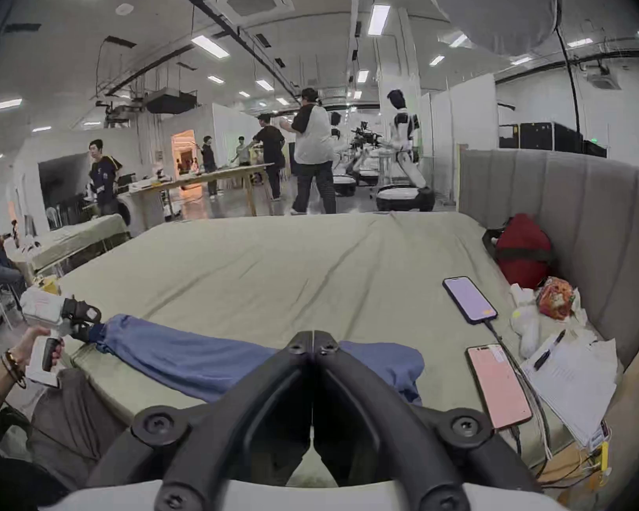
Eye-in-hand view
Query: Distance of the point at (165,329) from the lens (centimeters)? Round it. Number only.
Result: 40
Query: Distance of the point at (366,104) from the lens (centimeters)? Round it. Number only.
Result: 631
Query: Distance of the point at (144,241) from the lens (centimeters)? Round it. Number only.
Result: 104
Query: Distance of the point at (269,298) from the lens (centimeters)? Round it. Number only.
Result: 52
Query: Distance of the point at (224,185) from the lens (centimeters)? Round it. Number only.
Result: 652
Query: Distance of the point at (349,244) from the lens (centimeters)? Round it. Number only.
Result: 78
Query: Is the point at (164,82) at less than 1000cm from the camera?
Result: Yes
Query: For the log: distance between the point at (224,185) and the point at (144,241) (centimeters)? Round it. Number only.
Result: 625
